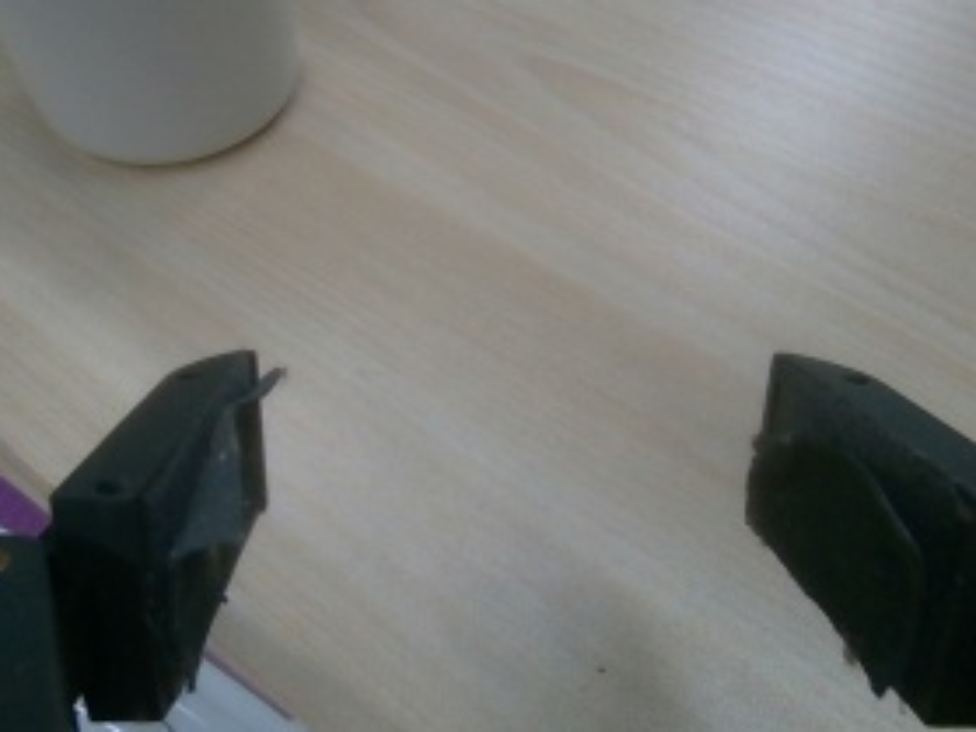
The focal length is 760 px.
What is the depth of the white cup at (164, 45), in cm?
17.6
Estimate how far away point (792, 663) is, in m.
0.132
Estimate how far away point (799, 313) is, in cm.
17.3
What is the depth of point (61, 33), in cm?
16.3
